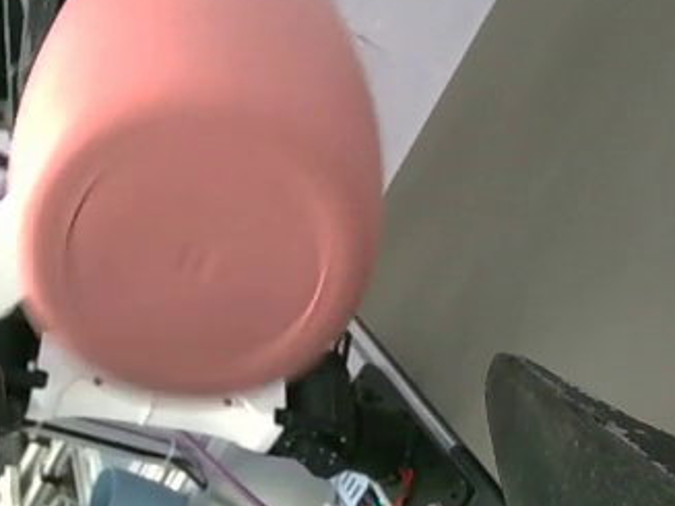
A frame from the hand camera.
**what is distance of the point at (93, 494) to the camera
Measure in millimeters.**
990 mm

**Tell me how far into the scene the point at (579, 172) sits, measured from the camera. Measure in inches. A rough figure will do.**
27 in

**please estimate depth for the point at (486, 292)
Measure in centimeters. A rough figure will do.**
73 cm

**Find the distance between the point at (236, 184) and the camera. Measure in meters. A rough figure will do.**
0.11 m

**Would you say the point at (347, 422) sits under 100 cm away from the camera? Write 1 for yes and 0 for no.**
1

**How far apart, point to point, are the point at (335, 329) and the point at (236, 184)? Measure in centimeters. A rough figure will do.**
3 cm

